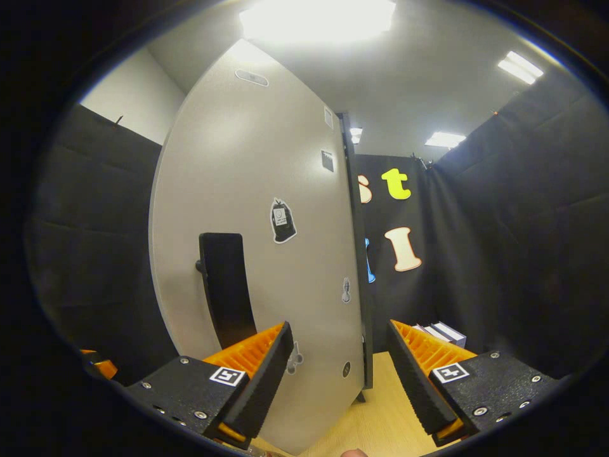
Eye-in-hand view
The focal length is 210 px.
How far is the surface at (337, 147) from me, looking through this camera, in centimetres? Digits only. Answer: 38.9
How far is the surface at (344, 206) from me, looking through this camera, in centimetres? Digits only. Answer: 37.8
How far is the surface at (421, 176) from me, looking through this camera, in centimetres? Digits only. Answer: 117.1
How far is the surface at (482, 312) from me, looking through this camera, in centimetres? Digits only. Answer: 58.9
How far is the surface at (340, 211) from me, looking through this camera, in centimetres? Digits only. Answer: 36.2
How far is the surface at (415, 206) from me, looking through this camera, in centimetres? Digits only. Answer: 109.7
